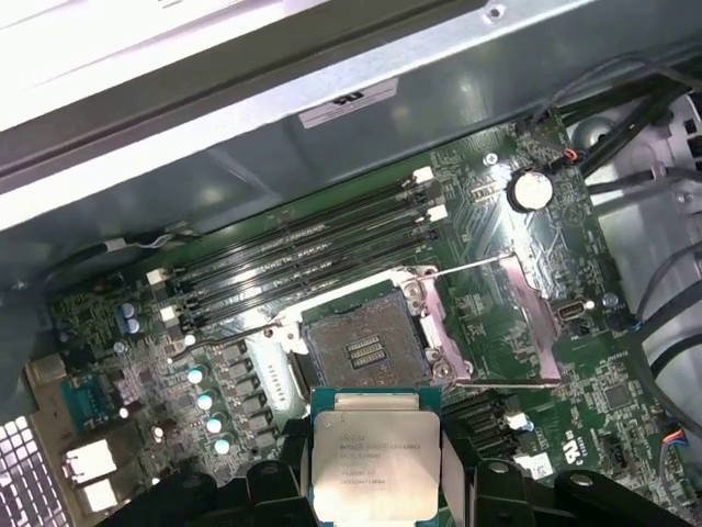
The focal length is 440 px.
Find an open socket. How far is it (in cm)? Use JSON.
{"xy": [362, 346], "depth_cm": 23.8}
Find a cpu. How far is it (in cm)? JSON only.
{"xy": [375, 455], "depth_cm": 14.1}
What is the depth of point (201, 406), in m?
0.236
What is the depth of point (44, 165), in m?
0.091
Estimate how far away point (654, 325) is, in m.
0.203
